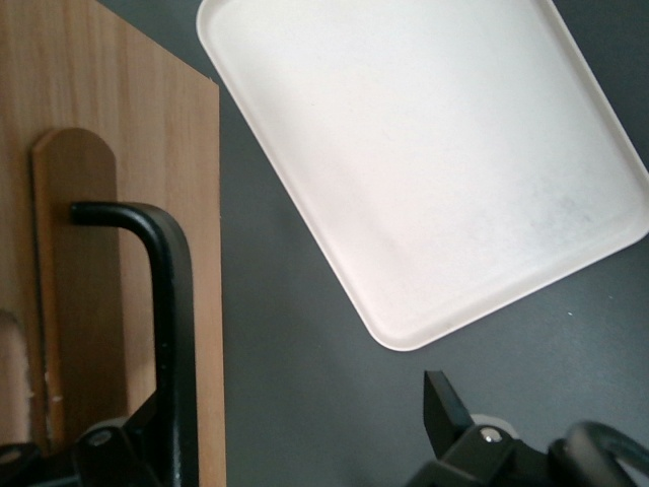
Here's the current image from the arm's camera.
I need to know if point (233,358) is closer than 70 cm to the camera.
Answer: yes
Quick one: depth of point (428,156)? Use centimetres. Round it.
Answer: about 35 cm
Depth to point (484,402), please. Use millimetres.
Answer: about 374 mm
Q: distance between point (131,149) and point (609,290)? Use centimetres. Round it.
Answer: about 39 cm
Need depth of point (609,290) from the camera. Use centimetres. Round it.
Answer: about 34 cm
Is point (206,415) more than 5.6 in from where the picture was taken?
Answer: yes
